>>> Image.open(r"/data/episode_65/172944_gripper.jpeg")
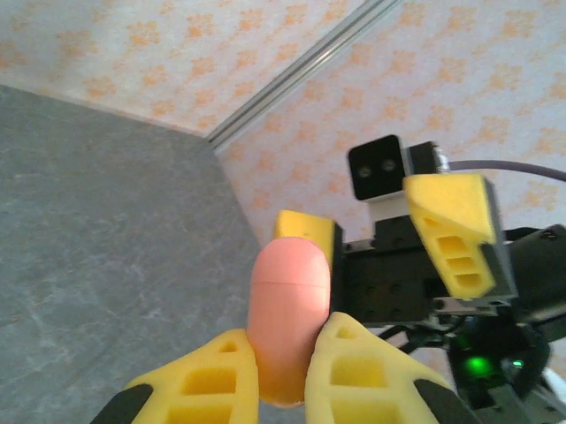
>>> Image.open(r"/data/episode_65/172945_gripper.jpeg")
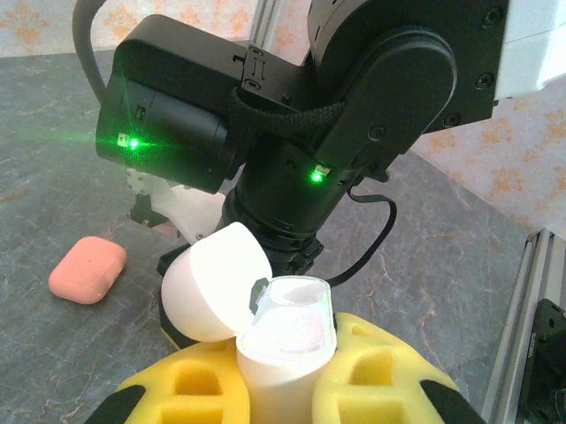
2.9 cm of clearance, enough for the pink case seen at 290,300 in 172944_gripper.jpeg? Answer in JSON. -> {"answer": true}
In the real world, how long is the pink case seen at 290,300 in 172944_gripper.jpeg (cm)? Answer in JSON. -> {"answer_cm": 4}
